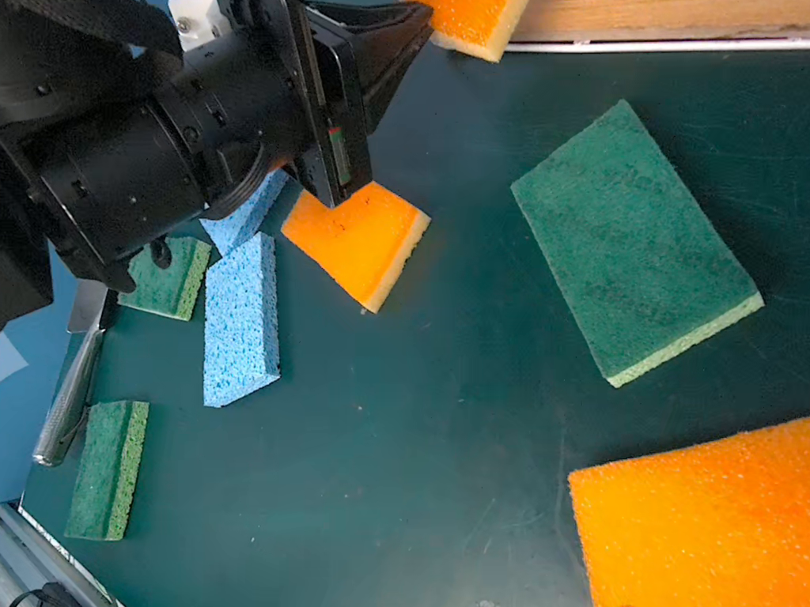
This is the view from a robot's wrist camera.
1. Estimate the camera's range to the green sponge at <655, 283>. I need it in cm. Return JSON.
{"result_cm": 23.7}
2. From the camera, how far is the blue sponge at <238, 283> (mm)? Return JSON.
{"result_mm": 444}
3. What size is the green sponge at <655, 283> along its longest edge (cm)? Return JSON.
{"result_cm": 11.9}
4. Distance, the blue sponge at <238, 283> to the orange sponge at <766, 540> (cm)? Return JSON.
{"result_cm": 39.6}
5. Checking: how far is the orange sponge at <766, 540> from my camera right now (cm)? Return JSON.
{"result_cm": 19.3}
